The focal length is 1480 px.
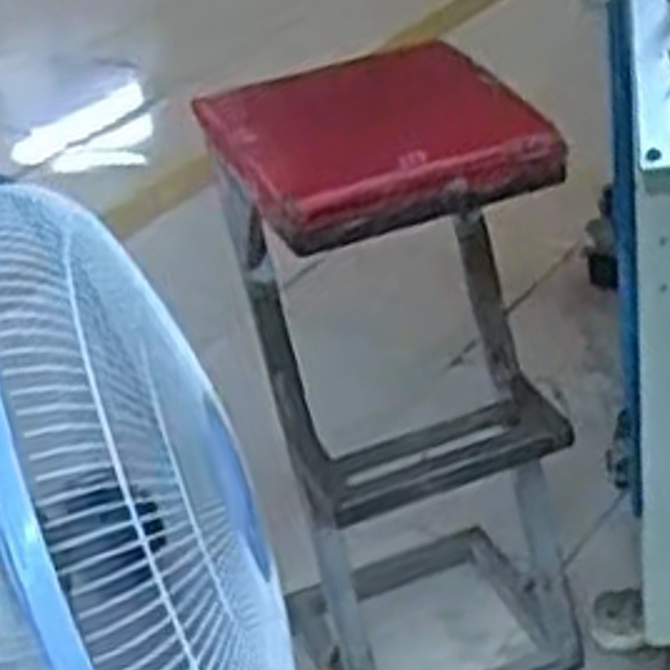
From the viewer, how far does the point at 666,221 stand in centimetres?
138.1

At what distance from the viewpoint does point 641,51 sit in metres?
1.359

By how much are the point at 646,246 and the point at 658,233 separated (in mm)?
20

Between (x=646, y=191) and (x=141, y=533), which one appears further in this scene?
(x=646, y=191)

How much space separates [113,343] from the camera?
0.897 meters

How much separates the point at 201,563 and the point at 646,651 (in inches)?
36.76

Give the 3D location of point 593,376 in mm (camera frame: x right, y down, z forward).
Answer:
(391, 62, 2225)

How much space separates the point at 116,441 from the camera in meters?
0.919

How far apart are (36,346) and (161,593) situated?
0.553ft

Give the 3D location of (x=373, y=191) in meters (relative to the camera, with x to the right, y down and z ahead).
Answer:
(0.037, -0.133, 1.385)

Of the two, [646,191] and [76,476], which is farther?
[646,191]

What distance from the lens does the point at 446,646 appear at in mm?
1823

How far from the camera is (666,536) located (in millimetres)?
1584

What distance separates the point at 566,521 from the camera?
2.061 metres

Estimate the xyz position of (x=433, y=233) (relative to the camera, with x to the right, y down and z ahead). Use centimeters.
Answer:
(17.4, -17.7, 261.0)

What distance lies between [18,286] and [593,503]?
1.297 m

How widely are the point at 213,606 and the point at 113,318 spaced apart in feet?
0.604

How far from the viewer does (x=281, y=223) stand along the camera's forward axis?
1.373 meters

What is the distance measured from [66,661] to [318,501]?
747mm

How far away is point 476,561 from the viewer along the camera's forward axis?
192.3 cm
